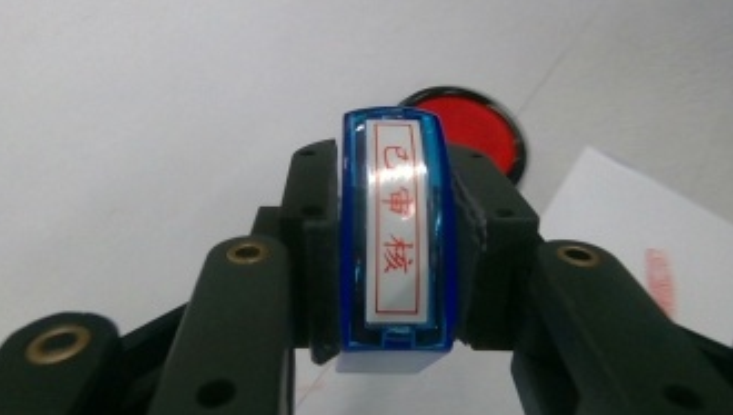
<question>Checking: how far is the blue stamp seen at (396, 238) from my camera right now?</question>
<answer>84mm</answer>
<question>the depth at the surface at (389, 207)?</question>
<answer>85mm</answer>
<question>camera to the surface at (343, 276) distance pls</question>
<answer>85mm</answer>
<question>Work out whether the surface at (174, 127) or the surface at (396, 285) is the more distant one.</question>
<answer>the surface at (174, 127)</answer>
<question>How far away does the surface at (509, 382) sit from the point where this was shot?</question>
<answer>184mm</answer>
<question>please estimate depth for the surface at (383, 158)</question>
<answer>89mm</answer>
